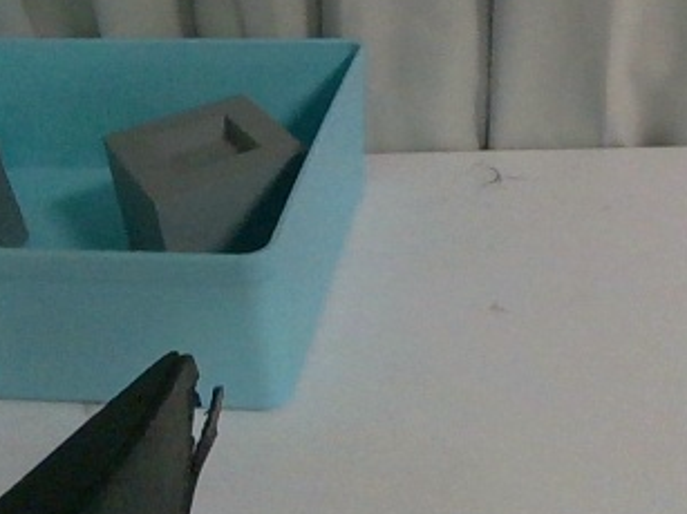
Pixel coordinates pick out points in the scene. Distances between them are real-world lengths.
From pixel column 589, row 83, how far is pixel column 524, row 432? 26.5cm or so.
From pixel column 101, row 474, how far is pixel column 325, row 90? 50.3cm or so.
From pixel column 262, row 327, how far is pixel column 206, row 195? 9.2cm or so.
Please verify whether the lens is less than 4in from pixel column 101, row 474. Yes.
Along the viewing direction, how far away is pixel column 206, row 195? I'd estimate 47.1cm.
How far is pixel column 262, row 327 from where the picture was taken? Approximately 41.5cm.
